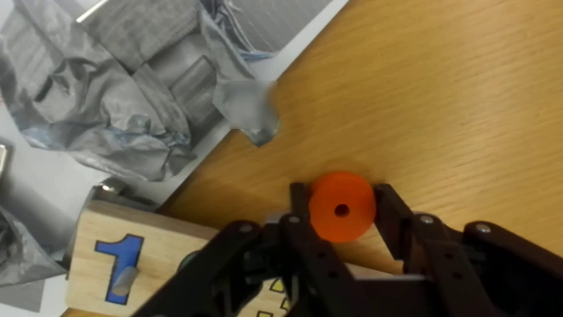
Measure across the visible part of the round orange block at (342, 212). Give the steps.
Physical size ≈ 3.6 cm
Edge pixels: (342, 171), (342, 241)
Size in pixels = 241 − 171 = 70 px
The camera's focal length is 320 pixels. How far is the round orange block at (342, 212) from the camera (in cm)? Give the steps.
Depth = focal length × physical size / size in pixels = 320 × 3.6 / 70 = 16.5 cm
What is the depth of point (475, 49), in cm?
14.9
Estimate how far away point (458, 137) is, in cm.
16.2
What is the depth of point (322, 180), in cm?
16.3
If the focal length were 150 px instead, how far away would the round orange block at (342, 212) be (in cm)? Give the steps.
Depth = focal length × physical size / size in pixels = 150 × 3.6 / 70 = 7.7 cm
